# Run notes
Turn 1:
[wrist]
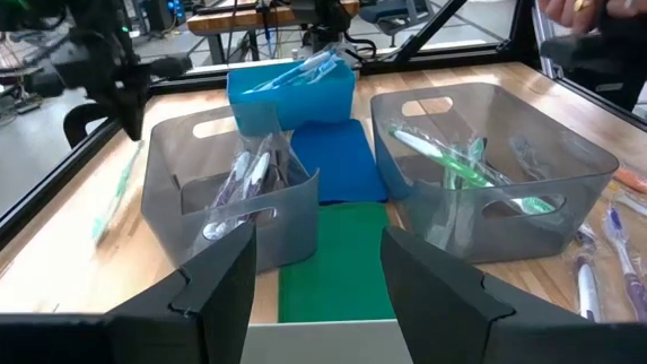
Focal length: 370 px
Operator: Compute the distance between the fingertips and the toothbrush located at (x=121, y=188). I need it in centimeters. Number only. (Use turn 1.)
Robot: 41.5
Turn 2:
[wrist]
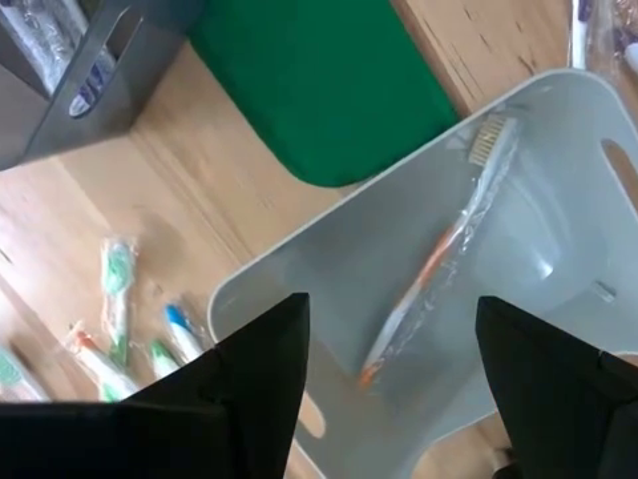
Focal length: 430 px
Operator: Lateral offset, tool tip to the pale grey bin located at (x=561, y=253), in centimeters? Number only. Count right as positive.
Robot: +10.6
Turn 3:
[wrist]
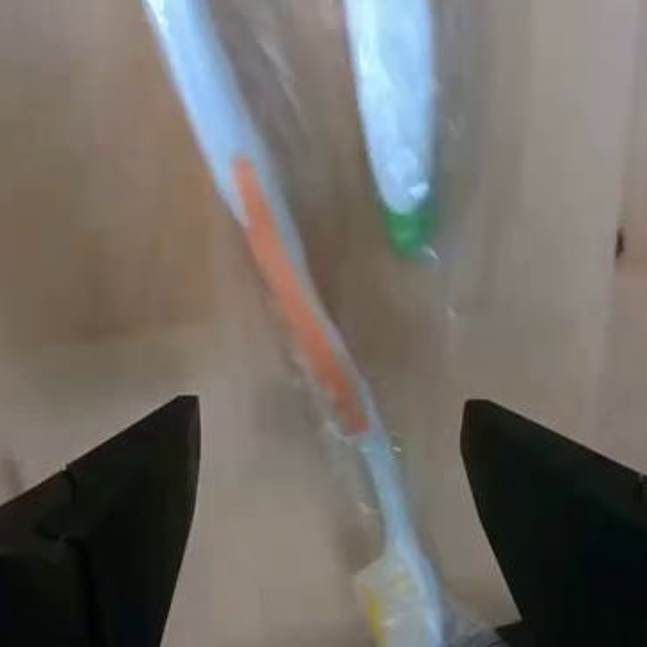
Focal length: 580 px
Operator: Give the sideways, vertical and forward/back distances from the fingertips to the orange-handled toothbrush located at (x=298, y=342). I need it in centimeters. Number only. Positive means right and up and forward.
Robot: [-0.5, +1.0, +2.0]
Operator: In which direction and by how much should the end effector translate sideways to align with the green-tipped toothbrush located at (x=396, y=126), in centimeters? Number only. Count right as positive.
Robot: +1.2
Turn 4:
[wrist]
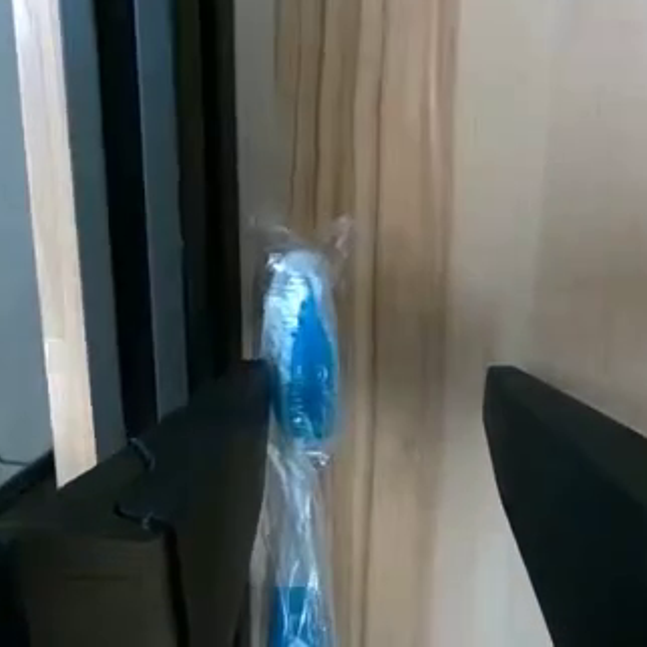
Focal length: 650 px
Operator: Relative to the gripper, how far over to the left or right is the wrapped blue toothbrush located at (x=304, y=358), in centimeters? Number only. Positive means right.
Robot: -1.4
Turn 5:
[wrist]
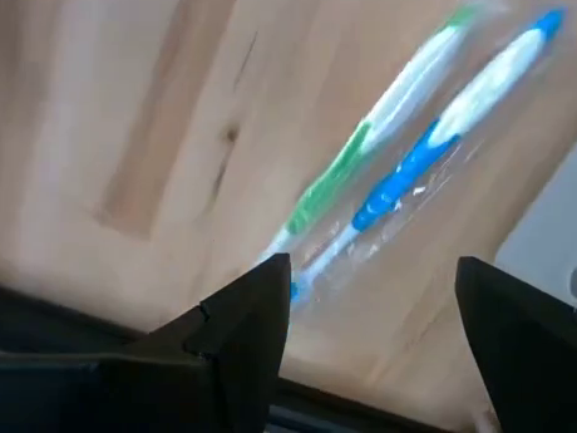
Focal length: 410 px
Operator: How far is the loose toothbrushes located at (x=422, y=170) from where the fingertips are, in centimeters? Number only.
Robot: 8.5
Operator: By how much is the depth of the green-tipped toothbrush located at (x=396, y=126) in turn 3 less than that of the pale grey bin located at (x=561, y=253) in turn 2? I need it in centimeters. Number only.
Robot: 14.7
